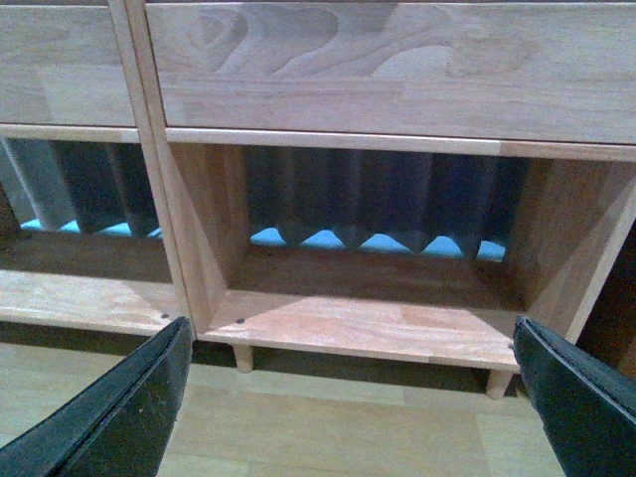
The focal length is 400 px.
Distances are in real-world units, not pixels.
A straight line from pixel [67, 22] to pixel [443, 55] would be 41 cm long.
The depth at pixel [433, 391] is 71 cm.
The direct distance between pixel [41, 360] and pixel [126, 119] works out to 52 cm.
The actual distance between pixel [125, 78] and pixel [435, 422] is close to 68 cm.
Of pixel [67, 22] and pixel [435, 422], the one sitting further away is pixel [435, 422].
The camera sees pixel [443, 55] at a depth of 40 cm.
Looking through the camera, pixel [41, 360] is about 72 cm away.
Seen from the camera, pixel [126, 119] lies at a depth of 48 cm.
